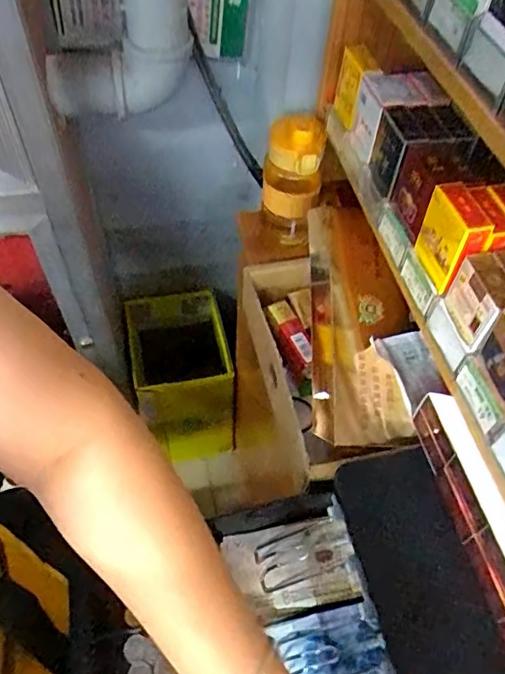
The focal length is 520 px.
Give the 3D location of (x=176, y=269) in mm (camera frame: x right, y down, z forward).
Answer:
(-172, -151, 1180)

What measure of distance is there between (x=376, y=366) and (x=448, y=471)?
14.3 cm

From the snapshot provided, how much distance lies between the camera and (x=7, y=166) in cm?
64.2

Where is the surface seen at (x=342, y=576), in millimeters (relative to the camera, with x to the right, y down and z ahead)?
(80, 213, 466)

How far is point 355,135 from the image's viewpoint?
566 millimetres

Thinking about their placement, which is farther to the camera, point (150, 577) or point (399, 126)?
point (399, 126)

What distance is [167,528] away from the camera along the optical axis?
31.8 centimetres

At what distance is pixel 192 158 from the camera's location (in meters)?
0.896

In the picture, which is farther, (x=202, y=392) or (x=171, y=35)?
(x=202, y=392)

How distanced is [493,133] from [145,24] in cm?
46.6

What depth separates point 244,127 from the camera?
936 mm

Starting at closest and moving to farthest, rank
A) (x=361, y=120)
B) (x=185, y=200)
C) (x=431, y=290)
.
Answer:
(x=431, y=290), (x=361, y=120), (x=185, y=200)

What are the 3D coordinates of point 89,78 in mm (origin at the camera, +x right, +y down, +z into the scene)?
(-219, -348, 704)

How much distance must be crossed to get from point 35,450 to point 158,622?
12.9cm

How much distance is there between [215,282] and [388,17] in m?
0.744

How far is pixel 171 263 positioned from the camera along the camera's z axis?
1.167 m

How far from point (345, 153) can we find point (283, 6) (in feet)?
0.814

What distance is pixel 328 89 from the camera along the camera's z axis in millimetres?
610

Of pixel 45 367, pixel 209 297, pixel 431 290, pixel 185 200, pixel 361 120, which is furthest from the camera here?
pixel 209 297

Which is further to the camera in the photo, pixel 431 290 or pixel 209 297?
pixel 209 297

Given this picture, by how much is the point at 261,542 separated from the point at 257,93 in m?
0.698

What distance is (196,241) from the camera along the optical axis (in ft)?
3.623

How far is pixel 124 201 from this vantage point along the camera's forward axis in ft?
3.359
